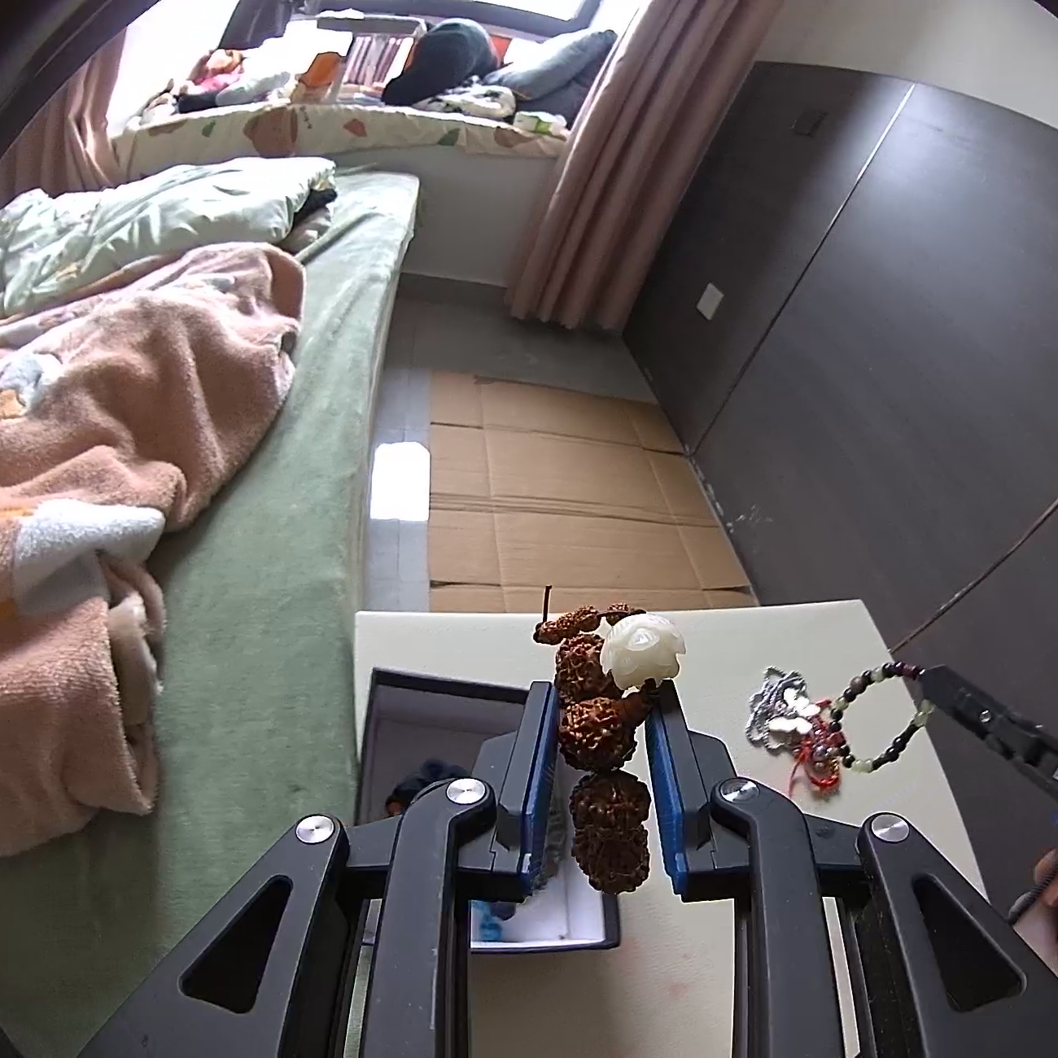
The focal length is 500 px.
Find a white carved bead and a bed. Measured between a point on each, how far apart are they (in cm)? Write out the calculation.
White carved bead: pixel (641, 648), depth ≈ 11.0 cm
Bed: pixel (286, 569), depth ≈ 26.0 cm
Gap in the image plane ≈ 19.8 cm
Depth gap = 26.0 − 11.0 = 15.0 cm
Straight-line distance = √(gap in the image plane² + depth gap²) = √(19.8² + 15.0²) = 24.8 cm
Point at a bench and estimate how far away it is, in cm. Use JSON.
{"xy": [675, 988], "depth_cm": 18.8}
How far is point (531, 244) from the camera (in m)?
1.248
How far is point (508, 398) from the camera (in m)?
1.213
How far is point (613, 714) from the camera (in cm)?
10.6
